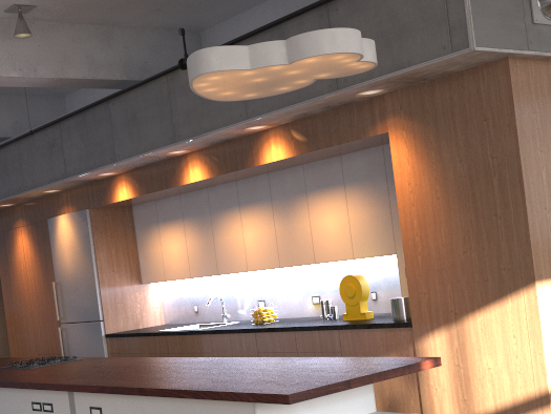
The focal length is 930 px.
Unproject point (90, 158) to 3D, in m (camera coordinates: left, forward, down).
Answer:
(1.82, 9.15, -0.48)

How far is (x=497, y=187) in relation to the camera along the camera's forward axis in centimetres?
615

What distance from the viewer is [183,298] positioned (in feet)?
33.9

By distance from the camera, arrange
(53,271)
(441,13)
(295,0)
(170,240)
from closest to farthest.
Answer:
(441,13), (295,0), (170,240), (53,271)

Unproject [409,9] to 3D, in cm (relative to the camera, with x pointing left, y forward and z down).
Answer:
(-84, 601, -124)

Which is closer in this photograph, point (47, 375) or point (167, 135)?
point (47, 375)

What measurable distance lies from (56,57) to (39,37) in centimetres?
22

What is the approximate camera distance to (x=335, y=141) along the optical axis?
7277 millimetres

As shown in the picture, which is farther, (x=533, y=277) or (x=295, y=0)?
(x=295, y=0)

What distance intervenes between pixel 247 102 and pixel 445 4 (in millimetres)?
1984

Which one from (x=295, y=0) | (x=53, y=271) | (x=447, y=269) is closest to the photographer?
(x=447, y=269)

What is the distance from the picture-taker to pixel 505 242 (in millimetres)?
6124

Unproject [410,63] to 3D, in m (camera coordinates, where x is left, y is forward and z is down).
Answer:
(-0.86, 6.02, -0.90)

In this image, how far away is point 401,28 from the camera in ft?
19.9

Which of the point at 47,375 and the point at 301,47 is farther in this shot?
the point at 47,375

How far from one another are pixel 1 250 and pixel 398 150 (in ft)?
22.8

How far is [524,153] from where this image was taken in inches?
238

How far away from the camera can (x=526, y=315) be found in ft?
19.8

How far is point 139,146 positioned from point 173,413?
3595 millimetres

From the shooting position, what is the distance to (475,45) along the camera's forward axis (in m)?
5.68

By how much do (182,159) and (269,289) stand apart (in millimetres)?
1553

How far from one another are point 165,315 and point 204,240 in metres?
1.49

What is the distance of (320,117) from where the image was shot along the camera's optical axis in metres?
7.38
